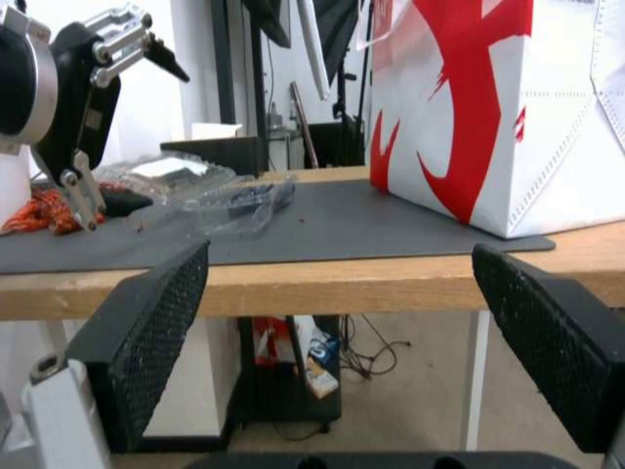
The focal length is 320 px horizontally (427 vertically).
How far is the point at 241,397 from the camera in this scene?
1237mm

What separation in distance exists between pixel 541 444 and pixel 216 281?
4.314ft

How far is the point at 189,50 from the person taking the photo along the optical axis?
3.126ft

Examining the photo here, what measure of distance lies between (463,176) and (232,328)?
3.677 feet

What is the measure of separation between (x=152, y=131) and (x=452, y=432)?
123.9 centimetres

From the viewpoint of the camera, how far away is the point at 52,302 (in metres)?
0.27

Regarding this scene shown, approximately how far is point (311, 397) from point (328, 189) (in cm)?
84.2

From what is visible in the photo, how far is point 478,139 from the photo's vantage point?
30.5 cm

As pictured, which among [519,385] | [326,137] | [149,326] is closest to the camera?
[149,326]

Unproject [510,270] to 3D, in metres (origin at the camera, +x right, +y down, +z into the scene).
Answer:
(0.061, 0.008, 0.099)

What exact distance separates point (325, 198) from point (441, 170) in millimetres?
195

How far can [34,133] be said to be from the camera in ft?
0.82

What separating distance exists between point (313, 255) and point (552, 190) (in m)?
0.23

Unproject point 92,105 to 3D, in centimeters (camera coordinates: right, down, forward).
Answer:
(-20.1, -8.8, 28.4)

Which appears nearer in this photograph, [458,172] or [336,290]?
[336,290]

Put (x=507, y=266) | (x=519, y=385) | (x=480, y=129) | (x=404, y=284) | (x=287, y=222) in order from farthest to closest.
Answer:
(x=519, y=385)
(x=287, y=222)
(x=480, y=129)
(x=404, y=284)
(x=507, y=266)

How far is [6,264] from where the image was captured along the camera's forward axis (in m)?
0.32

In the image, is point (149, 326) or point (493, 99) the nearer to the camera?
point (149, 326)

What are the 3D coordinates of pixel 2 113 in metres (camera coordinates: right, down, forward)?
(-0.232, -0.069, 0.234)

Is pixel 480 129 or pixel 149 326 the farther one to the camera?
pixel 480 129

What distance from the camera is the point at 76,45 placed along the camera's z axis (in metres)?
0.27

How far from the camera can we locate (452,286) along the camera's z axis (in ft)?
0.79

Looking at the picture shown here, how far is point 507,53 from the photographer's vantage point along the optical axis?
10.56 inches
